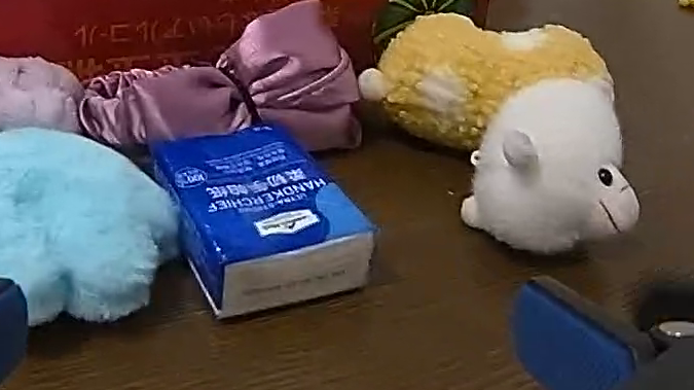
Prompt: Let me know the depth of the blue tissue pack @ x=267, y=234. In centimeters, please.
Response: ~23.0 cm

Prompt: Does the blue tissue pack @ x=267, y=234 stretch wider than 7 cm?
Response: No

Prompt: Distance of the blue tissue pack @ x=267, y=234 relative to the purple satin scrunchie @ x=285, y=75? In centimeters, please.
Response: ~9.0 cm

Prompt: Estimate the distance between the camera and the purple satin scrunchie. In centimeters, please.
Response: ~30.5 cm

